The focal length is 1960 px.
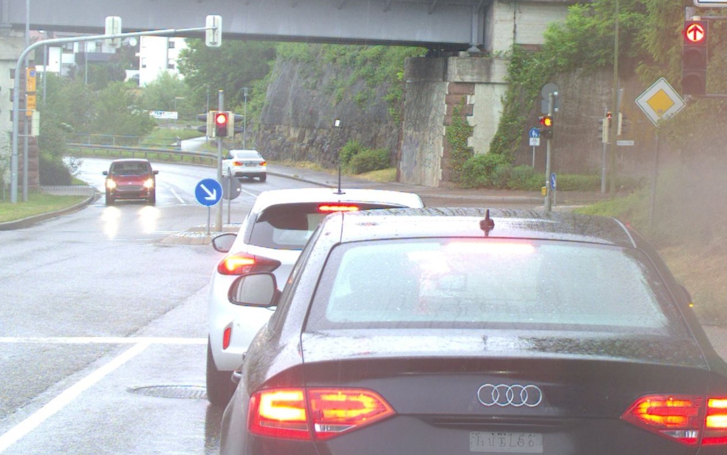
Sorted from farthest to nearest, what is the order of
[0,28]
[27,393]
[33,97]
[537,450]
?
[0,28]
[33,97]
[27,393]
[537,450]

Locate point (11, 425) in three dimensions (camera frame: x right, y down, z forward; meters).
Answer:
(-2.12, 1.18, 11.86)

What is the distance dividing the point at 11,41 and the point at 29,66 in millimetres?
1191

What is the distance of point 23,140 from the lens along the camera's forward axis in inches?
3039

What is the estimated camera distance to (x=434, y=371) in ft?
18.7

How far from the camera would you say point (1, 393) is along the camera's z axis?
13572mm

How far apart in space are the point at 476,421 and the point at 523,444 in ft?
0.52

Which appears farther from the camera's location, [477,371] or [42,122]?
[42,122]

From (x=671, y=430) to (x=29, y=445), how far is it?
6.08 metres

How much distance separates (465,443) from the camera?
5.71 m

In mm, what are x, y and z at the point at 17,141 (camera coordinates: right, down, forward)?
(-13565, -3358, 77107)

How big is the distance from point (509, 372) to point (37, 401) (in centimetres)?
768

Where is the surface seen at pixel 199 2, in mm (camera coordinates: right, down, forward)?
(-6620, -9033, 79239)

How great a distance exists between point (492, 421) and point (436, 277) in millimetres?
447

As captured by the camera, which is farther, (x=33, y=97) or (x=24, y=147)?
(x=24, y=147)

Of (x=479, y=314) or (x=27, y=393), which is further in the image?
(x=27, y=393)

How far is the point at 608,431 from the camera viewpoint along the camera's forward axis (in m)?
5.67

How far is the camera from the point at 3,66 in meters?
76.9

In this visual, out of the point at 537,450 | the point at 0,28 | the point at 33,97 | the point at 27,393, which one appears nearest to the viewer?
the point at 537,450

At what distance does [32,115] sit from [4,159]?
2.23 meters

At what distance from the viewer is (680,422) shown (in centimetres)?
573

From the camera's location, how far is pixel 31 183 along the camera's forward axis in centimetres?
6613

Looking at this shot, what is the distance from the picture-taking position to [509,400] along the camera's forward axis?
5.67 meters
